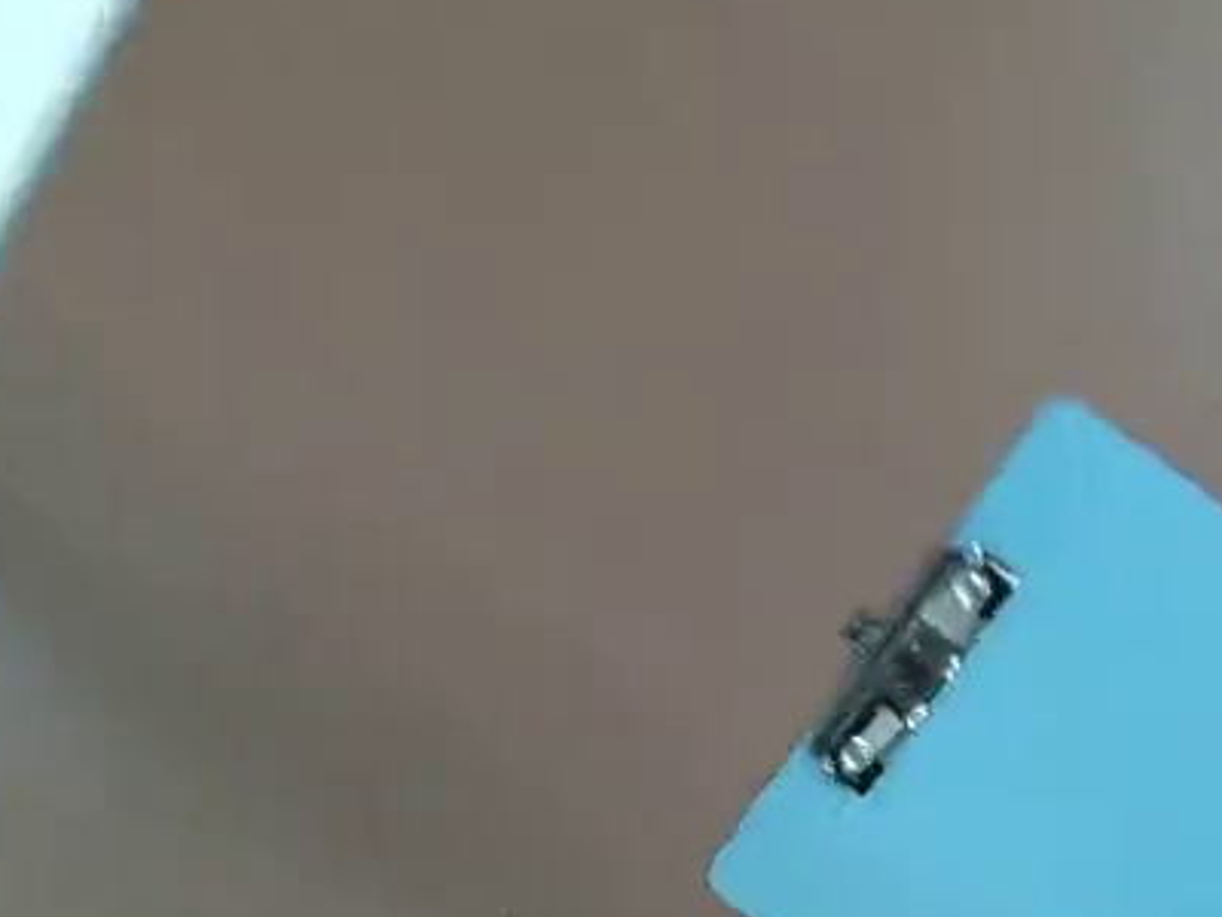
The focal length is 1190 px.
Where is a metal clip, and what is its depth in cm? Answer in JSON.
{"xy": [914, 649], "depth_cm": 41.2}
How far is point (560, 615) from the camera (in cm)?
42.3
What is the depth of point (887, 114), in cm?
39.9
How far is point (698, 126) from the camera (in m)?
0.41
